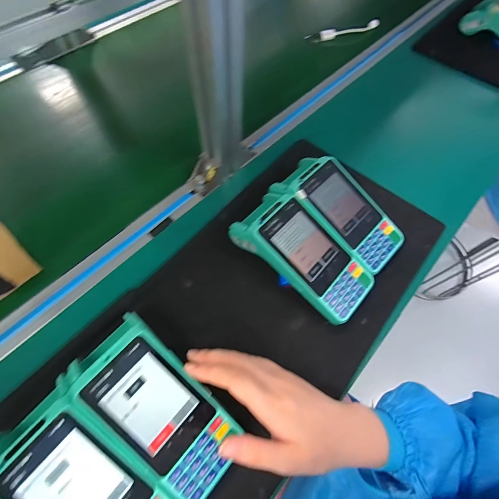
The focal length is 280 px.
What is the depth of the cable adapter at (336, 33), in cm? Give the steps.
Edges: (304, 40), (380, 22)
True size ~ 17.1 cm
Size in pixels = sqrt((380 - 304)**2 + (40 - 22)**2) = 78 px
Depth = focal length * true size / size in pixels = 280 * 17.1 / 78 = 61.4 cm
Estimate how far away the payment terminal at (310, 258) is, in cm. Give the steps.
Edges: (253, 211), (362, 301)
True size ~ 16.9 cm
Size in pixels = sqrt((362 - 253)**2 + (301 - 211)**2) = 141 px
Depth = focal length * true size / size in pixels = 280 * 16.9 / 141 = 33.6 cm
